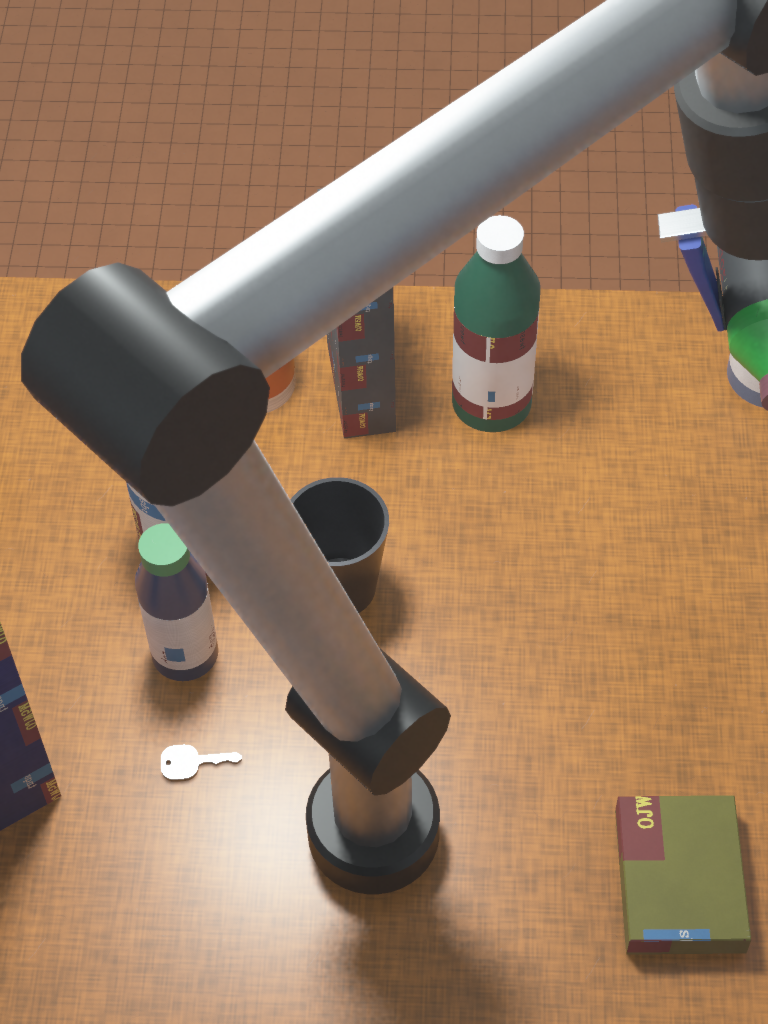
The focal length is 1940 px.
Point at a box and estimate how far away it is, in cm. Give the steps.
Location: (681, 875)
Endpoints: (676, 796), (689, 953)
Apparent size = sqrt((689 - 676)^2 + (953 - 796)^2) = 158 px
True size ≈ 9.6 cm
Depth = focal length * true size / apparent size = 1940 * 9.6 / 158 = 117.9 cm
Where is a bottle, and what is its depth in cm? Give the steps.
Location: (495, 330)
Endpoints: (454, 322), (537, 325)
Apparent size = sqrt((537 - 454)^2 + (325 - 322)^2) = 83 px
True size ≈ 5.5 cm
Depth = focal length * true size / apparent size = 1940 * 5.5 / 83 = 128.6 cm
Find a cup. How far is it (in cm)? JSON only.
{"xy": [347, 531], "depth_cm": 129.1}
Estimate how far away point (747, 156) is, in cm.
95.3
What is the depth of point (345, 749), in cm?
104.3
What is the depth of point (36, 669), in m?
1.27
